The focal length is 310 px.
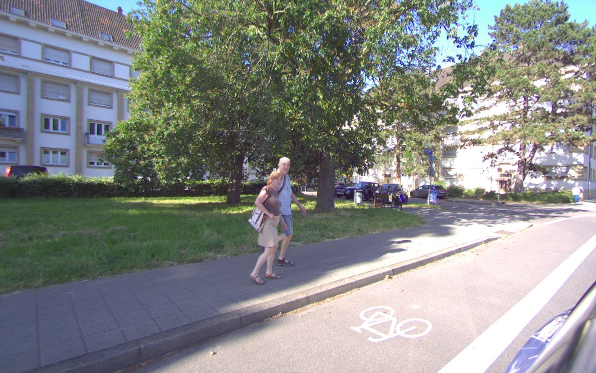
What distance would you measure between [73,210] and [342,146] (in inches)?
495

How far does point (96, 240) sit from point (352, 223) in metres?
6.31

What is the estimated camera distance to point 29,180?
53.1ft

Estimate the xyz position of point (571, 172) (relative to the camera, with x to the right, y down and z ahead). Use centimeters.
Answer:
(3259, -118, 3625)

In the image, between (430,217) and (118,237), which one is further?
(430,217)

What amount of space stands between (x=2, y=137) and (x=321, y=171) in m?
30.3

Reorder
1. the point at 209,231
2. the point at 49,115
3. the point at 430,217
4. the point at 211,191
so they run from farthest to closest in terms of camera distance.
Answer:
the point at 49,115
the point at 211,191
the point at 430,217
the point at 209,231

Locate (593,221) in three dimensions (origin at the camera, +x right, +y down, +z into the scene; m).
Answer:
(13.17, 1.61, 13.56)

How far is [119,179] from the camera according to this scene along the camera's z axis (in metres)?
12.7

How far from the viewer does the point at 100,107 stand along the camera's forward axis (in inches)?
1277

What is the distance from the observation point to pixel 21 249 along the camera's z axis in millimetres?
5288

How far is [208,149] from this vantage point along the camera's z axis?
19249 mm

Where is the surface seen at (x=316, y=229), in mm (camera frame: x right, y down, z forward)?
(607, 1203, 8246)

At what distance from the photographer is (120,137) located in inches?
479

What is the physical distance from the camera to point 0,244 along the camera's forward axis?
561 centimetres

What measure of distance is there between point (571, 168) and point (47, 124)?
6020cm

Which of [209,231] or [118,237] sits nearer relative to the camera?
[118,237]

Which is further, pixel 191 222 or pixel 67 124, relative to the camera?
pixel 67 124

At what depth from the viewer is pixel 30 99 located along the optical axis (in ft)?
92.6

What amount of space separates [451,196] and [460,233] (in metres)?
27.2

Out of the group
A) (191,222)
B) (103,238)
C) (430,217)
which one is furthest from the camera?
(430,217)

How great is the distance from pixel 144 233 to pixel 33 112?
1211 inches

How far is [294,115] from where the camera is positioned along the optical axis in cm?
947
